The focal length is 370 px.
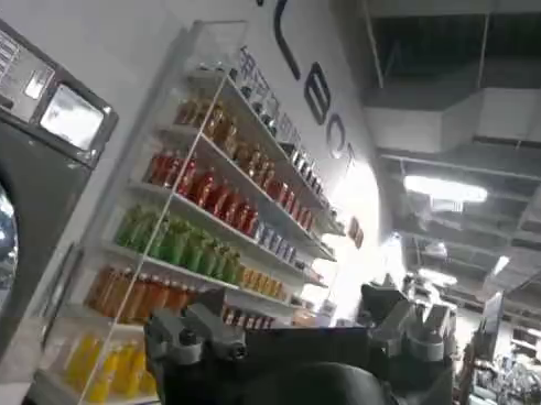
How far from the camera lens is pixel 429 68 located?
4352 mm

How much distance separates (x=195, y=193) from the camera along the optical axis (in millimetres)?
1930

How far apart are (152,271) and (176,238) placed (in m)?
0.198

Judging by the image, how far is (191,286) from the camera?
2091 millimetres

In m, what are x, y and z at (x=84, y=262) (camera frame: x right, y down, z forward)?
(-0.842, 0.272, 1.659)

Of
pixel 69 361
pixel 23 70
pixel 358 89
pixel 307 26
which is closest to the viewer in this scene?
pixel 23 70

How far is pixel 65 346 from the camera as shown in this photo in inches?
60.53

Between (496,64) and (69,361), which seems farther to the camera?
(496,64)

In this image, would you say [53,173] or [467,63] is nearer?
[53,173]

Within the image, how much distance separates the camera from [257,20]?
243.4 centimetres

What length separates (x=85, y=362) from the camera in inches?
59.16

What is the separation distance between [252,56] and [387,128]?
2765mm

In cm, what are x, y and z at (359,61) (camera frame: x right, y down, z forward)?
(102.0, -161.3, 416.1)

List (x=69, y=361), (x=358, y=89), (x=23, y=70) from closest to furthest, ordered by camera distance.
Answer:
(x=23, y=70) < (x=69, y=361) < (x=358, y=89)

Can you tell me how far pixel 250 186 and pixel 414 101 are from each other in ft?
9.405

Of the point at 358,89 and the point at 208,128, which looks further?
the point at 358,89

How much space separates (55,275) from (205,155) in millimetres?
883

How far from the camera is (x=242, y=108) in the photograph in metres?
1.950

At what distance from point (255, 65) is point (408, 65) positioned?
9.054ft

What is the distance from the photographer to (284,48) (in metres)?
2.784

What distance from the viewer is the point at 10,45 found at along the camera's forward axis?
0.572 metres

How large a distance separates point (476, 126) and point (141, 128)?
427.1 centimetres

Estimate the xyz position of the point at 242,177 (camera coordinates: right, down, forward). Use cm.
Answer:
(-15.8, -14.2, 212.1)
